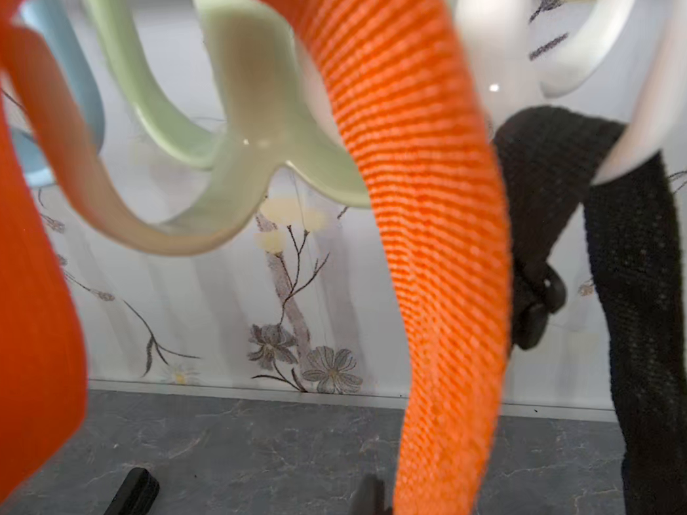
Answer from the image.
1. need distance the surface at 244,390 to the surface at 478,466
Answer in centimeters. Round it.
Around 80 cm.
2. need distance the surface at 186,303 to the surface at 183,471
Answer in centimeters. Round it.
Around 24 cm.
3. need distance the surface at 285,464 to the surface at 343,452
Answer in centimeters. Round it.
Around 9 cm.
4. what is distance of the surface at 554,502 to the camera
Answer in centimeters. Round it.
Around 57 cm.
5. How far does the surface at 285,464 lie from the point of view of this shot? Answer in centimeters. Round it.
Around 68 cm.
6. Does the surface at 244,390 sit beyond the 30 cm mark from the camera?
Yes.
